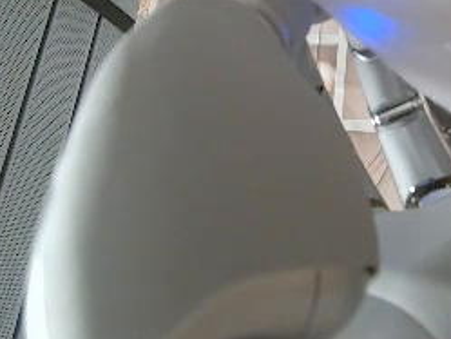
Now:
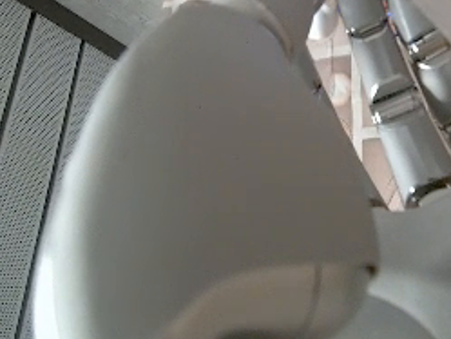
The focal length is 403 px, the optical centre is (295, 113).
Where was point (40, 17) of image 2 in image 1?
out of view
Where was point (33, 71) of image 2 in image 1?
[4, 11]
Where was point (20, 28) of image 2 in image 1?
out of view
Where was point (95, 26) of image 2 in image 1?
out of view
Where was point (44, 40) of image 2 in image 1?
out of view
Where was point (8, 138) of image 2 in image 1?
out of view
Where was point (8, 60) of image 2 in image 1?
out of view
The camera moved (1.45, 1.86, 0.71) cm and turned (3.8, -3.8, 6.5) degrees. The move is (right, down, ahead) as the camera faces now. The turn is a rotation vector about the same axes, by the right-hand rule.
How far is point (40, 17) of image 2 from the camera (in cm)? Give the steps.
In image 1: out of view, so can't triangulate
Depth: about 140.5 cm
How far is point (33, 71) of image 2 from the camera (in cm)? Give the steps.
In image 1: (4, 11)
Lens distortion: small, but non-square pixels can throw off triangulation
Depth: about 135.4 cm
